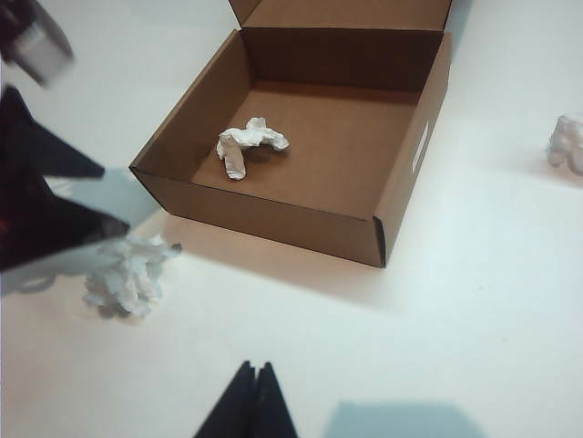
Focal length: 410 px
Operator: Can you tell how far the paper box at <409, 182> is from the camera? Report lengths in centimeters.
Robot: 30.0 centimeters
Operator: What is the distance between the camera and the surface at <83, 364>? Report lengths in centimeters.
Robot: 31.0 centimeters
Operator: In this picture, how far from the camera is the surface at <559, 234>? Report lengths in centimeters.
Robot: 27.6 centimeters
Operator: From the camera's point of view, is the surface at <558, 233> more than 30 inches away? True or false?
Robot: false
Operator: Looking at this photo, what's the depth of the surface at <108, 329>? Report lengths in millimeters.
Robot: 322 millimeters
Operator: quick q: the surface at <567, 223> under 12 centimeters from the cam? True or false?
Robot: false
